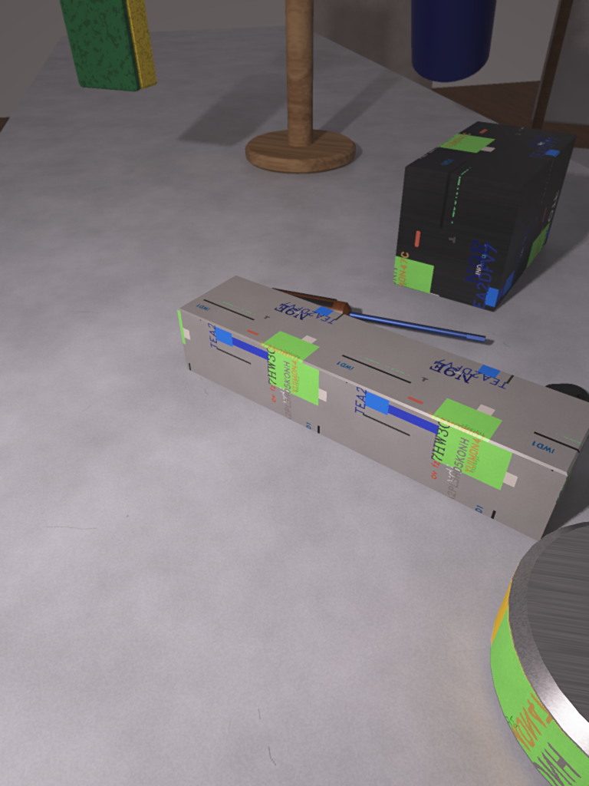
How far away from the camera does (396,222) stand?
460 mm

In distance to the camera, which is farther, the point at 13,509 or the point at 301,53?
the point at 301,53

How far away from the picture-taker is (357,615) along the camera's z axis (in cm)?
19.5

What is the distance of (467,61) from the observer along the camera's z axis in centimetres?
54.8

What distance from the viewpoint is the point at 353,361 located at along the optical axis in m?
0.25

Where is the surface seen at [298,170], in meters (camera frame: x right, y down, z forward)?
(0.004, -0.219, 0.552)

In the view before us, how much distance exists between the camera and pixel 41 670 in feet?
0.60

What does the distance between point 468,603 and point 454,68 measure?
0.54 metres

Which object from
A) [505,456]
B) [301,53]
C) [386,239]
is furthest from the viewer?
[301,53]

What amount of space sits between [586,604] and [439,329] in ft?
0.61

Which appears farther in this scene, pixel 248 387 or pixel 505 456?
pixel 248 387

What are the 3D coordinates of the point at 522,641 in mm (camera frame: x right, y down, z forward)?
(63, 68, 154)

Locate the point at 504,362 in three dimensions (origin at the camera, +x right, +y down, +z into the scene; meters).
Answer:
(0.116, -0.017, 0.309)

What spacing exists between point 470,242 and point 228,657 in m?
0.26

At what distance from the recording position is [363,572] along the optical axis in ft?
0.68

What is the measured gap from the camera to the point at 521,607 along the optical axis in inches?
6.32

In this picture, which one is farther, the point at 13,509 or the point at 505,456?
the point at 13,509

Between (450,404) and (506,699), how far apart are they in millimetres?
103

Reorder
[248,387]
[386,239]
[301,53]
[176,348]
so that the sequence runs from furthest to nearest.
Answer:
1. [301,53]
2. [386,239]
3. [176,348]
4. [248,387]

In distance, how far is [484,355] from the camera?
0.32 m

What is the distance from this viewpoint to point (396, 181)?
536mm

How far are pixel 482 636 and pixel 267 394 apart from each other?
14.1 cm

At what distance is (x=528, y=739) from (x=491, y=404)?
0.11 meters
